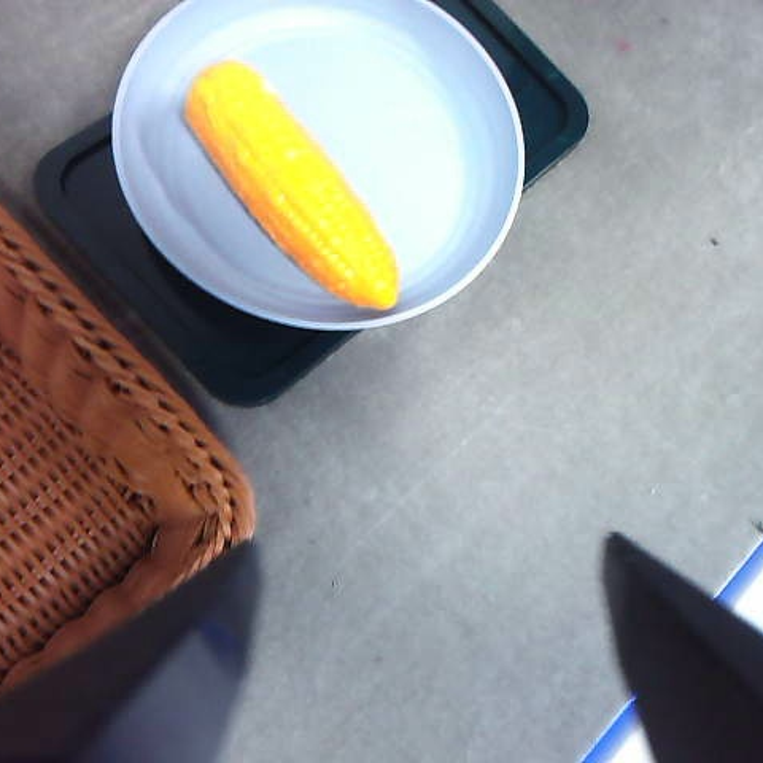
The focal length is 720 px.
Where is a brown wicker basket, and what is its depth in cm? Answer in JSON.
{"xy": [77, 491], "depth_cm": 31.9}
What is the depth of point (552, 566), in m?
0.360
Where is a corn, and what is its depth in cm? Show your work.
Location: (267, 158)
Edges: (202, 74), (386, 307)
Size in the image = √((386 - 202)² + (307 - 74)²) = 297 px
Actual size ≈ 14.9 cm
Distance from the camera = focal length · actual size / size in the image = 720 · 14.9 / 297 = 36.1 cm
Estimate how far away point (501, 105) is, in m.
0.390
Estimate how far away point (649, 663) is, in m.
0.099
